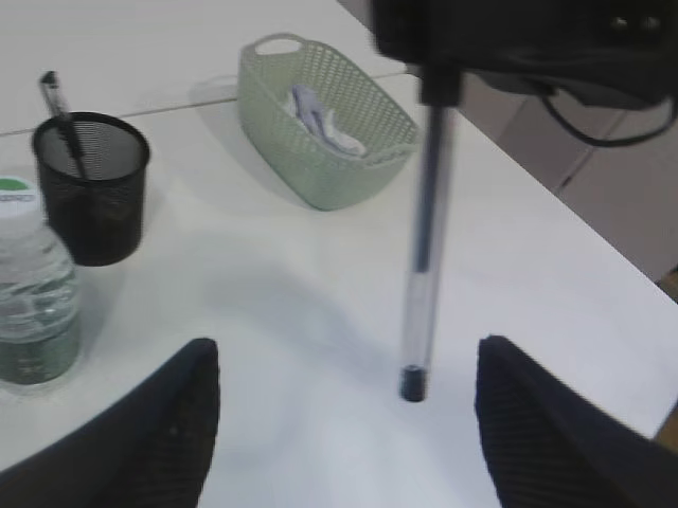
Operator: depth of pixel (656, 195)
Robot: about 1628 mm
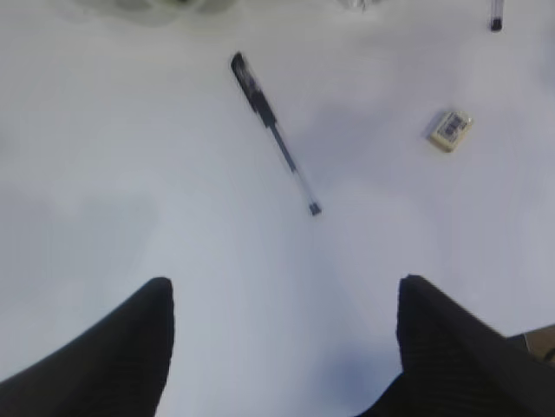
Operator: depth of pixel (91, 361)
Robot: about 77 mm
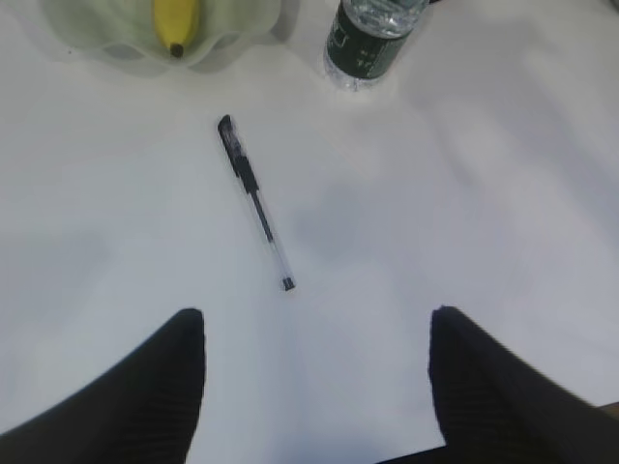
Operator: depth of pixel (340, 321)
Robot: about 365 mm
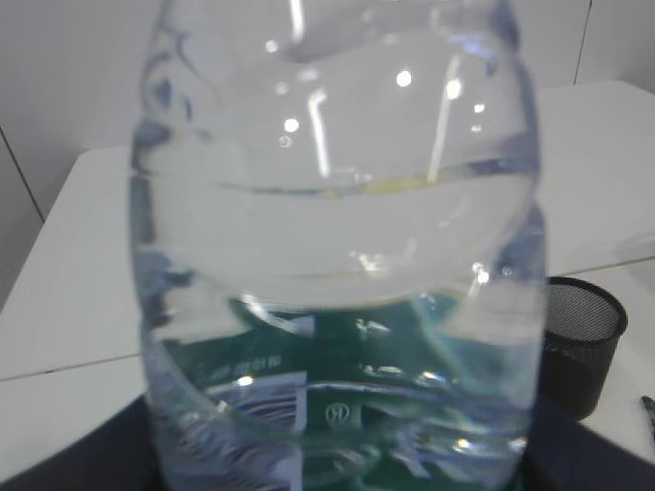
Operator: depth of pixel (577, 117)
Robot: about 991 mm
